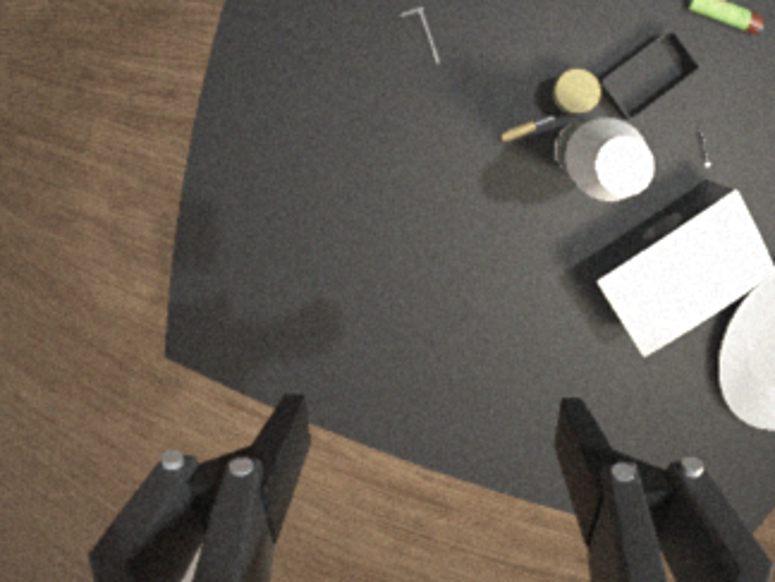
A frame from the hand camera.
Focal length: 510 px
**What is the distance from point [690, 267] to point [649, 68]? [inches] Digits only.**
6.5

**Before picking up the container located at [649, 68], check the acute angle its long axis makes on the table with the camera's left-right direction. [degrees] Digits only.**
41

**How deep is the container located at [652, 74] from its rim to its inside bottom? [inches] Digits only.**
1.0

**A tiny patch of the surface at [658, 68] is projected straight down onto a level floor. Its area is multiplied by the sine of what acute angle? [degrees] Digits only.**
90

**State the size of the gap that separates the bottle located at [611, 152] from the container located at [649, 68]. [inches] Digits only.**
0.6

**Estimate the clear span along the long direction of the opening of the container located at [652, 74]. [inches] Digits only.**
2.8

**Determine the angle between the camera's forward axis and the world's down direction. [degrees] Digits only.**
24

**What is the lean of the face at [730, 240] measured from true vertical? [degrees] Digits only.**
90

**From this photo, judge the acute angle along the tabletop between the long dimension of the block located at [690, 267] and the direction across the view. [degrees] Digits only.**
38

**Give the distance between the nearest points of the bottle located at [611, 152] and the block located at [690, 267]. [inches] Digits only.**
2.0

